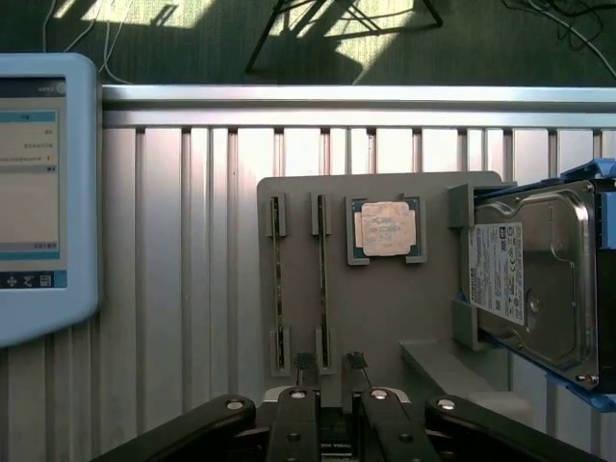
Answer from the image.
(1) The CPU @ (387, 231) or the spot at pixel (420, 76), which one's closer?
Solution: The CPU @ (387, 231).
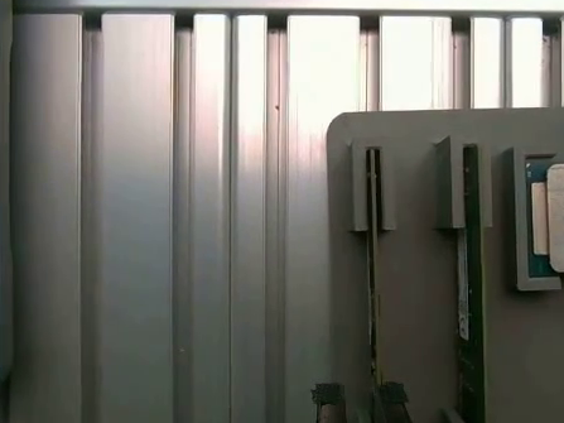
(2) The spot at pixel (210, 149) or the spot at pixel (355, 157), which one's closer?
Solution: The spot at pixel (355, 157).
